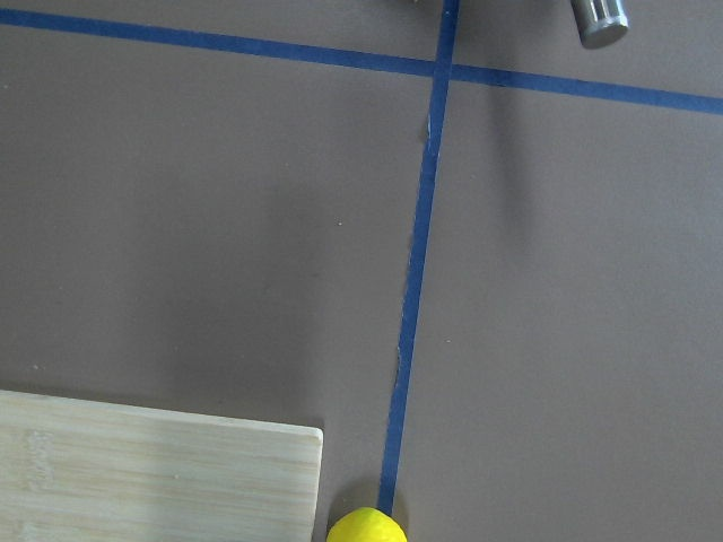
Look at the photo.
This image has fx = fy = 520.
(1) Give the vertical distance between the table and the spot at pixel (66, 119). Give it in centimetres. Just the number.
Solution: 0.0
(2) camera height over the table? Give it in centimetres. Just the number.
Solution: 33.4
